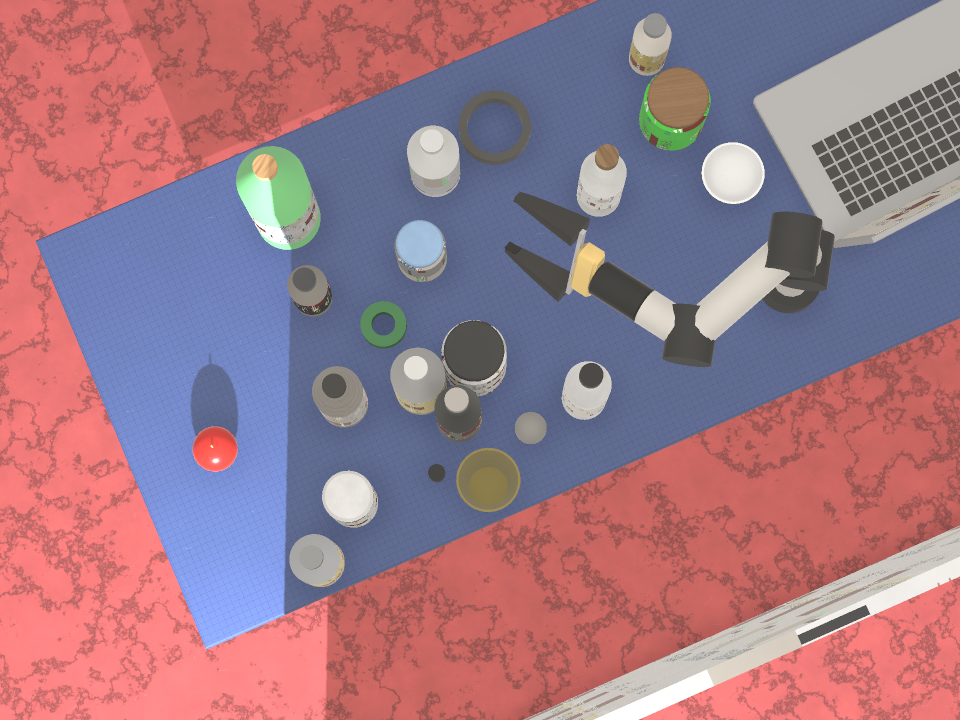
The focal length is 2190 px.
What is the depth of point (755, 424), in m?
3.70
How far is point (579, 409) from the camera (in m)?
2.84
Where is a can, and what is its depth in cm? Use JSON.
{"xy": [350, 499], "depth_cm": 280.5}
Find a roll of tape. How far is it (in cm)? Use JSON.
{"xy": [504, 100], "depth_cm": 298.0}
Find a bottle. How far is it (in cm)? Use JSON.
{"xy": [586, 390], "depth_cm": 275.3}
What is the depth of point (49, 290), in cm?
374.0
